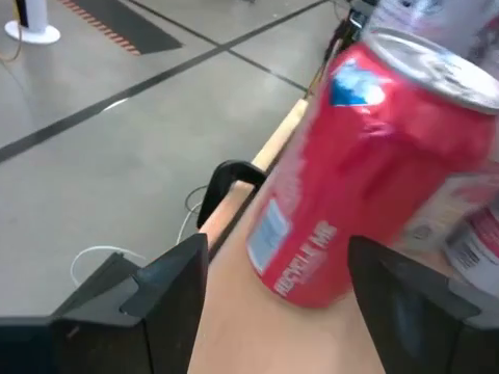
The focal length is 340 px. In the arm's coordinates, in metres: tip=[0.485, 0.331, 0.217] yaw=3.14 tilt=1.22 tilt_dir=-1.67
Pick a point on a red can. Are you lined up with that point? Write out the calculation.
Red can: pixel (396, 130)
Going straight down, the gripper lands at: (233, 336)
Offset right in the image: about 0.022 m
Offset up in the image: about 0.014 m
Image right, in the arm's axes = (cos(yaw), sin(yaw)) = (cos(3.14), sin(3.14)) = (-1.000, 0.002)
Image up, in the arm's axes = (-sin(yaw), cos(yaw)) = (-0.002, -1.000)
Move = offset right * image right + offset up * image up = 0.022 * (-1.000, 0.002) + 0.014 * (-0.002, -1.000) = (-0.022, -0.014) m
New position = tip + move = (0.485, 0.331) + (-0.022, -0.014) = (0.463, 0.317) m
Length of the move = sqrt((-0.022)^2 + (-0.014)^2) = 0.026 m
Lined up (within 0.02 m)? 0.026 >= 0.02, so no
